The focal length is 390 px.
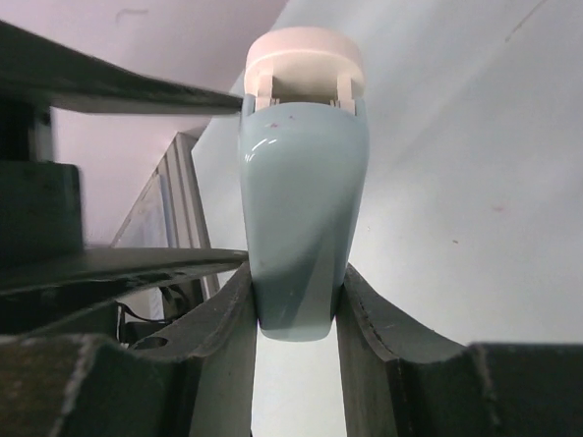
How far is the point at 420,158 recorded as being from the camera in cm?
23.5

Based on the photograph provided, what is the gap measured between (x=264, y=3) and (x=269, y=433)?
439 millimetres

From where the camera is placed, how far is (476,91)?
0.217m

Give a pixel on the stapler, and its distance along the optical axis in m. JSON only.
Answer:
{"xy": [302, 176], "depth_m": 0.081}

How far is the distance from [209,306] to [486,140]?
7.04 inches

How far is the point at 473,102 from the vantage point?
0.217m

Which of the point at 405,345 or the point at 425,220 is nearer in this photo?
the point at 405,345

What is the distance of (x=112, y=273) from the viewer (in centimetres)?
12.4

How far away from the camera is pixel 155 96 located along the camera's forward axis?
12.6cm

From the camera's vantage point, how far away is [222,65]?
49.1 centimetres

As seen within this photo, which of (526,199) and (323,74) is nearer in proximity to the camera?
(323,74)

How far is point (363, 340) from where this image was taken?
0.082 metres

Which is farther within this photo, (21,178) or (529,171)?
(529,171)

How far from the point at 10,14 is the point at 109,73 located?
39.1 cm

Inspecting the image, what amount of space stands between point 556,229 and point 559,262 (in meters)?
0.015

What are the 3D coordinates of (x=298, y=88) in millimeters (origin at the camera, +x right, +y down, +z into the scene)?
(2, -31, 92)

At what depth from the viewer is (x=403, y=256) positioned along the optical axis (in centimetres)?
22.8

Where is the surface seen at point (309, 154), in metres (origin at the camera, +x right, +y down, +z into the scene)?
(0.004, -0.013, 0.078)
